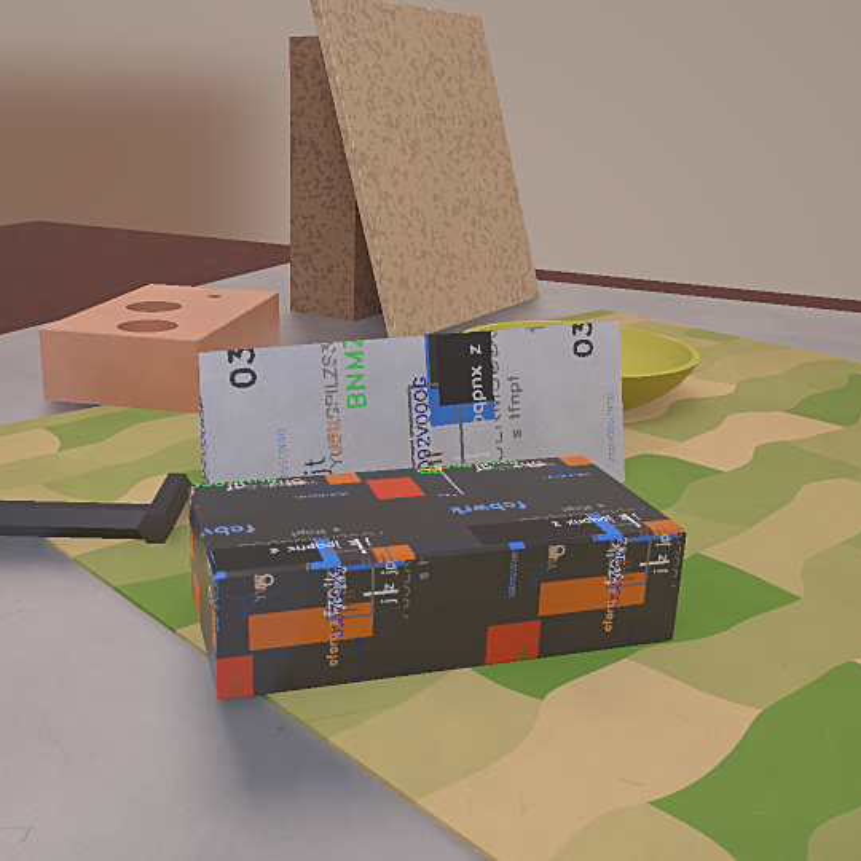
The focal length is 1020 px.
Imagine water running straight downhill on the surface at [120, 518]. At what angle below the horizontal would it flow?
~58 deg
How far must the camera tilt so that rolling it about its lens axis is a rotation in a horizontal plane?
~72 deg
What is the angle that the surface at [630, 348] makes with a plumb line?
~37 deg
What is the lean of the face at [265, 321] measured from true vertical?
~0 deg
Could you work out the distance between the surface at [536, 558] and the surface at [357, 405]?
~3.6 inches
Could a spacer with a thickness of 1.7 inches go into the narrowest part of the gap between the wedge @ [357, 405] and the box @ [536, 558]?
no
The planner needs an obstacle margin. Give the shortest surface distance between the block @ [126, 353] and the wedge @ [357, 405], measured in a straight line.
~4.2 inches
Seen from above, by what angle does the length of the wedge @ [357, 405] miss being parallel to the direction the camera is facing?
~62 deg
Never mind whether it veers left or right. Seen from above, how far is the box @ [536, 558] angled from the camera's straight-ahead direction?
~71 deg
